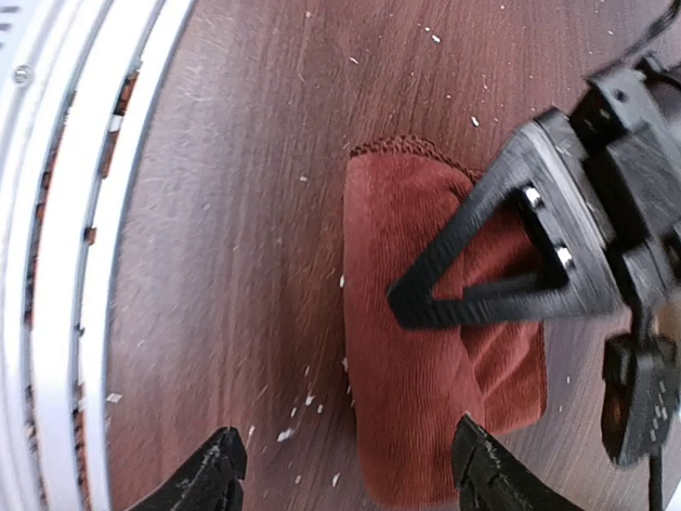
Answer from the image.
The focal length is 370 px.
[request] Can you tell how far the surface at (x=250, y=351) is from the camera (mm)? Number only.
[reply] 158
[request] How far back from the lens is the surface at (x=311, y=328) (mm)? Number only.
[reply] 164
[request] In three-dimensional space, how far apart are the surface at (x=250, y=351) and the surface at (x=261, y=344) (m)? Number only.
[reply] 0.006
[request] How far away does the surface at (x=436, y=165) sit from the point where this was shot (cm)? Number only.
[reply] 14.7
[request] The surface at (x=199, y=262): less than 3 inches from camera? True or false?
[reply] False.
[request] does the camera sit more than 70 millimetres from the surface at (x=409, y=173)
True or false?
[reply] True.
